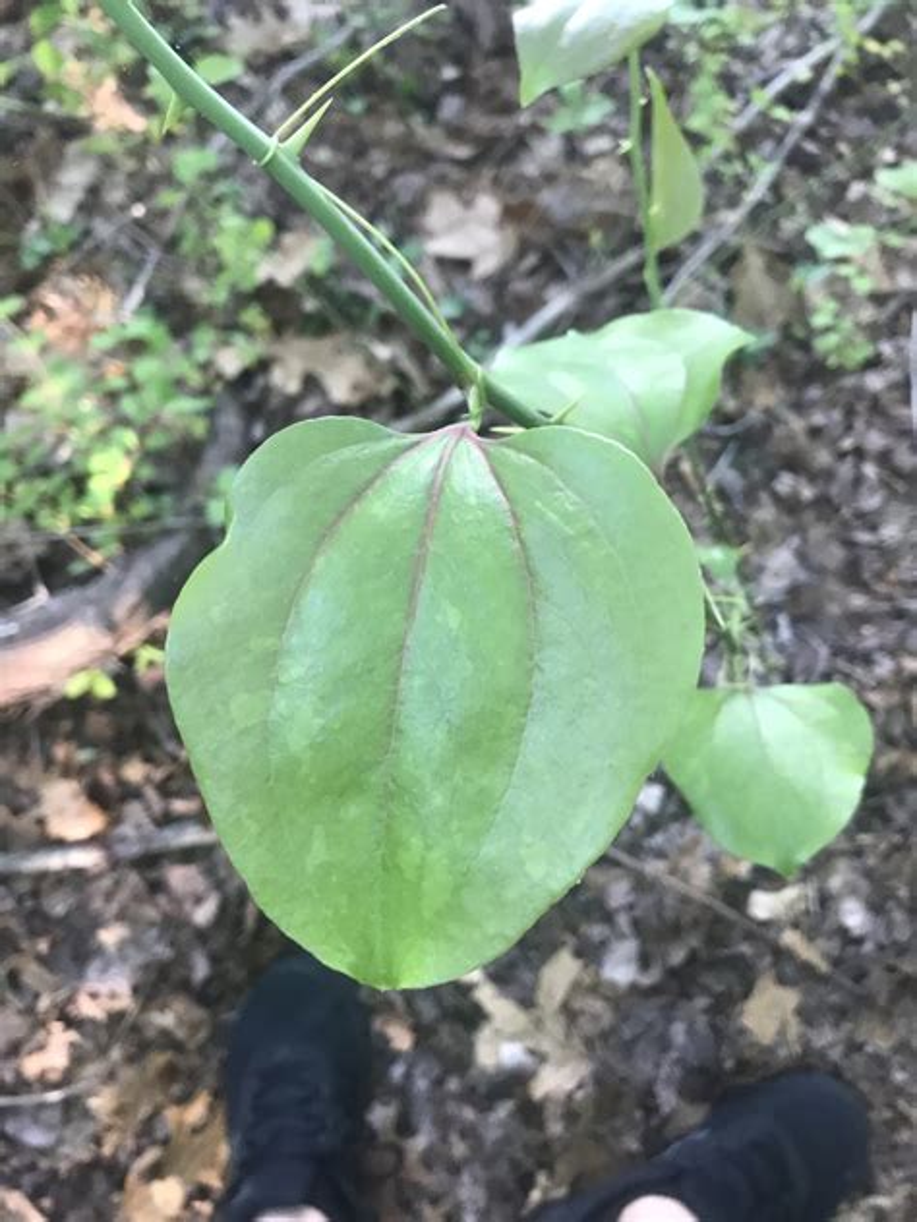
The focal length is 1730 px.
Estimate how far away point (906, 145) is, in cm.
129.2
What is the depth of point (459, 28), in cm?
136.3
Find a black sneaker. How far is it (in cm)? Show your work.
Pixel: (751, 1157)
Edge pixels: (531, 1219), (867, 1126)
Size in pixels = √((867 - 531)² + (1219 - 1126)²) = 349 px
True size ≈ 24.0 cm
Depth = focal length × true size / size in pixels = 1730 × 24.0 / 349 = 119.0 cm
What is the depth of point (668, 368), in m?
0.933
